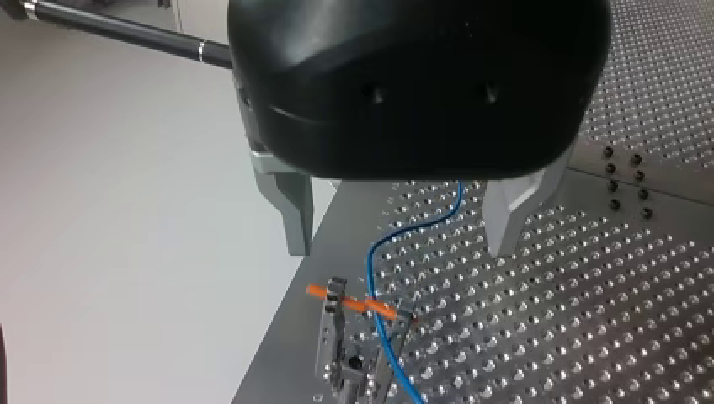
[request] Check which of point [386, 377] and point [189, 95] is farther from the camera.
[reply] Point [189, 95].
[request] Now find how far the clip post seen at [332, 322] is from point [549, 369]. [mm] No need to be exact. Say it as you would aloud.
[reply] Two hundred thirty-one millimetres.
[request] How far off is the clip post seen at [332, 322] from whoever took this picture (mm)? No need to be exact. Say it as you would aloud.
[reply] One hundred eighty-eight millimetres.
